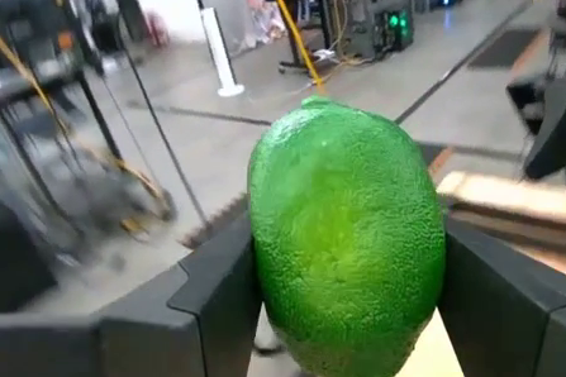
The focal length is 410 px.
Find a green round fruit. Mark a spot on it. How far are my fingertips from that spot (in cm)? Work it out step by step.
Where the fingertips would meet: pixel (352, 229), depth: about 11.0 cm
Green round fruit: pixel (350, 237), depth: about 8.2 cm
Ahead = object depth - fingertip depth = 8.2 - 11.0 = -2.8 cm
Right of the fingertips: about -0.3 cm
Down from the fingertips: about -0.3 cm
Distance = sqrt(ahead^2 + right^2 + down^2) = sqrt((-2.8)^2 + (-0.3)^2 + (-0.3)^2) = 2.8 cm
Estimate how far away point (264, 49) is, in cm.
576.6
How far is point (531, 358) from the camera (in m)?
0.064
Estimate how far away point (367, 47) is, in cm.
472.8
